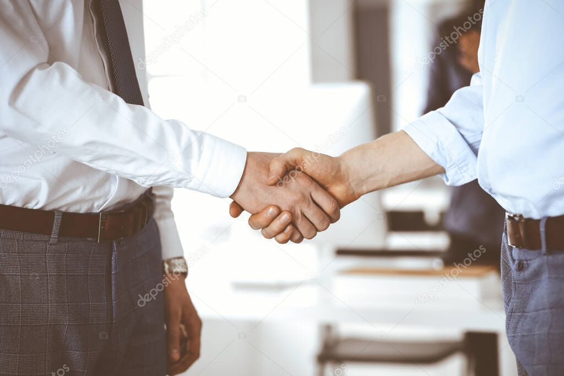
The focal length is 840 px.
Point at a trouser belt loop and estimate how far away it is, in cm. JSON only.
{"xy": [543, 235], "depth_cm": 101.8}
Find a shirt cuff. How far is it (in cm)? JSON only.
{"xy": [444, 147], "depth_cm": 123.0}
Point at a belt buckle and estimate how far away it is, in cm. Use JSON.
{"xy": [521, 228], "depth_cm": 104.0}
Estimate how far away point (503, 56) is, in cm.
104.8
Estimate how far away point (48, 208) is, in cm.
110.2
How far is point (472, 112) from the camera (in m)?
1.224
